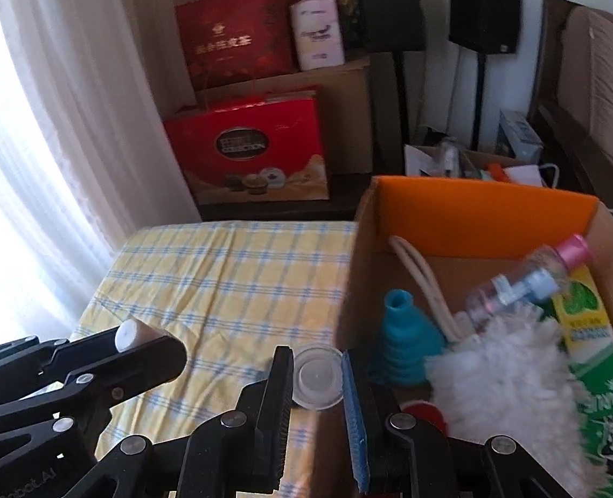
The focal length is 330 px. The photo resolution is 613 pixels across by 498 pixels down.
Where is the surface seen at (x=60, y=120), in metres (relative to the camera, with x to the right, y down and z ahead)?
(-0.315, -0.169, 0.317)

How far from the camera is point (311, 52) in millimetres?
607

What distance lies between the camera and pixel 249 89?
61.8 centimetres

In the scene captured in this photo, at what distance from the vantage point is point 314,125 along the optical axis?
0.590m

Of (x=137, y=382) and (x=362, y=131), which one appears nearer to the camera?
(x=137, y=382)

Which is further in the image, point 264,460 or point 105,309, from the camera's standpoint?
point 105,309

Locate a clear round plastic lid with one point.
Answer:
(319, 382)

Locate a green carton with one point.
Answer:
[599, 371]

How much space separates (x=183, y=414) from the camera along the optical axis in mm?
248

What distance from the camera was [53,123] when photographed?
0.308 m

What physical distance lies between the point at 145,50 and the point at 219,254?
0.469 metres

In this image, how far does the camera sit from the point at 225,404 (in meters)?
0.252

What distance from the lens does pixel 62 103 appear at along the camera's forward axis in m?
0.318

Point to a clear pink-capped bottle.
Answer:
(529,279)

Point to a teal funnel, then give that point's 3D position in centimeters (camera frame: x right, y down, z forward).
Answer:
(402,339), at (6.6, 6.1, 21.5)

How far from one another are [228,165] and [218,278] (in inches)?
15.22

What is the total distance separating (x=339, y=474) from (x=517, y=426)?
0.118 metres

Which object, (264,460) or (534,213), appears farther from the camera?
(534,213)

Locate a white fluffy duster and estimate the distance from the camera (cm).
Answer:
(502, 387), 16.1 cm

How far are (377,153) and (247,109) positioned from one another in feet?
1.230

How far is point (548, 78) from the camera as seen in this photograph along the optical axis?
2.255 feet

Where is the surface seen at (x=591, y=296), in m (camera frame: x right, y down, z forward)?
(0.245, 0.037, 0.206)
